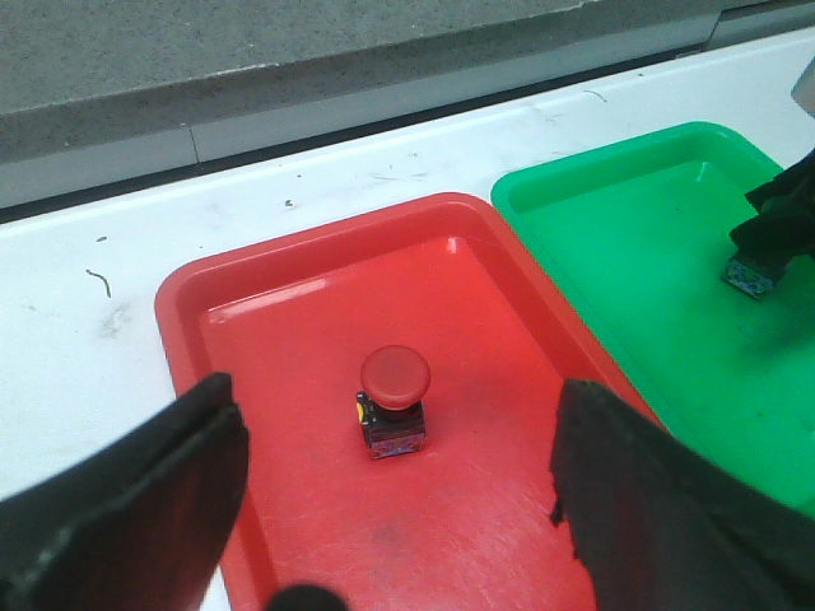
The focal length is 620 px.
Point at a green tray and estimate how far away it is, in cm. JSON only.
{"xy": [627, 222], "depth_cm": 53.7}
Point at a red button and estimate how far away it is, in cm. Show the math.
Pixel: (395, 369)
Edges: (361, 377), (429, 377)
Size in pixels = 429 - 361 = 68 px
True size: about 3.7 cm
Depth = focal length * true size / size in pixels = 620 * 3.7 / 68 = 33.7 cm
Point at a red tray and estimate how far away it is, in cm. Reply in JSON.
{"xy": [439, 527], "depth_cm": 36.0}
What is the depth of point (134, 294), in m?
0.459
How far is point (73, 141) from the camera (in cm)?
47.6
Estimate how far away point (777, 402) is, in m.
0.426
